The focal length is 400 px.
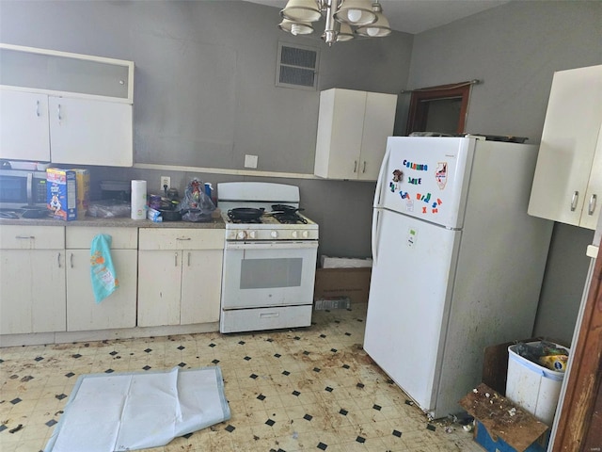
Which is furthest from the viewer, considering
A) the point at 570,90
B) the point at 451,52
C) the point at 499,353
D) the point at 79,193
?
the point at 451,52

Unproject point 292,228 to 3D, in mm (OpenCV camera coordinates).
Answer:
(-70, 18, 3174)

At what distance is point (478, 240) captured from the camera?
7.43 feet

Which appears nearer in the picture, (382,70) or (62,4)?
(62,4)

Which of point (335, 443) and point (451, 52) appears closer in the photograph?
point (335, 443)

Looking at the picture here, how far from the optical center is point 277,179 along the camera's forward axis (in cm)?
375

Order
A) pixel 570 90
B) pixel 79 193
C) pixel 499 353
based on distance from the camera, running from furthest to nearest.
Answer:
pixel 79 193 > pixel 499 353 > pixel 570 90

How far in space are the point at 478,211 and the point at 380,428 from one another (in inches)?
52.8

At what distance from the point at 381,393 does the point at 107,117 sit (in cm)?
270

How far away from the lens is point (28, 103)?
8.99ft

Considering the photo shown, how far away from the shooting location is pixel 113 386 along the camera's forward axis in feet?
8.01

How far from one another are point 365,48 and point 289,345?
2744 millimetres

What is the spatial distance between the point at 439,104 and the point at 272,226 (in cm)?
211

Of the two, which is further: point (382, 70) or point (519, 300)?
point (382, 70)

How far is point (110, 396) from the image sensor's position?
235 centimetres

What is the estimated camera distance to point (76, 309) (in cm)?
284

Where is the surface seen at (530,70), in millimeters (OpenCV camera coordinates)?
(1528, -1039, 2699)

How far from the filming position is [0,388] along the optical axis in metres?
2.35

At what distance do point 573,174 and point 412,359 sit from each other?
136 centimetres

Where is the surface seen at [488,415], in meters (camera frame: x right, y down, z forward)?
(0.97, 0.98, 2.08)

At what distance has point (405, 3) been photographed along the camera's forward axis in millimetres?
3086

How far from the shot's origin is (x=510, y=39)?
2852 mm

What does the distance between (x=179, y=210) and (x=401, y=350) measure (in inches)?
73.9
